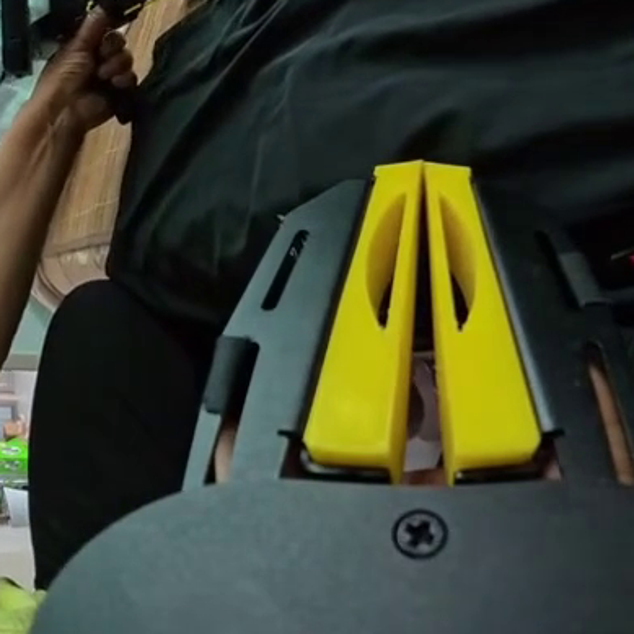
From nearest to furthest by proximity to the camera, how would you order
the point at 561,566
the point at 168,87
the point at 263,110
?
the point at 561,566
the point at 263,110
the point at 168,87

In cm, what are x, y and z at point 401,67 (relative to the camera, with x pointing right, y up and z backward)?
(4.7, 14.6, -23.8)

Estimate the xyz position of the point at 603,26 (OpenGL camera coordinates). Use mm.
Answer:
(130, 129, -150)

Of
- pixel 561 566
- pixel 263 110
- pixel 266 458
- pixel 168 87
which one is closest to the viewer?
pixel 561 566

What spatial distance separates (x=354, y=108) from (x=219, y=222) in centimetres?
17.9

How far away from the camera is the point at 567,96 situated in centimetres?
16.6

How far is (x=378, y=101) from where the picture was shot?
0.822 feet

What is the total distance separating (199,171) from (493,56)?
31.8 cm

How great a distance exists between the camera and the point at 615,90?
151mm

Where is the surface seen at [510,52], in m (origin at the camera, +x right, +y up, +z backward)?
(0.095, 0.130, -0.186)

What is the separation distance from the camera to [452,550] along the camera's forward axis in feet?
0.168

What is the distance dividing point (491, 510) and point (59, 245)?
1.042 m

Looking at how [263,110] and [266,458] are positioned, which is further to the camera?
[263,110]

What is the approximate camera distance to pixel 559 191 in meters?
0.174

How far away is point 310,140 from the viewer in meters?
0.299

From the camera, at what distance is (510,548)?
1.95 inches

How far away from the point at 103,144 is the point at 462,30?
2.378 feet

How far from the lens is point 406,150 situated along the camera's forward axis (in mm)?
232

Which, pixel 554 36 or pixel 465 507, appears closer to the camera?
pixel 465 507

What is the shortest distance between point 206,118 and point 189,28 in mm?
183

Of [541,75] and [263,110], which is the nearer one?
[541,75]

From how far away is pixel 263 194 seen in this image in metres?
0.349

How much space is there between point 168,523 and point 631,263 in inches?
7.30
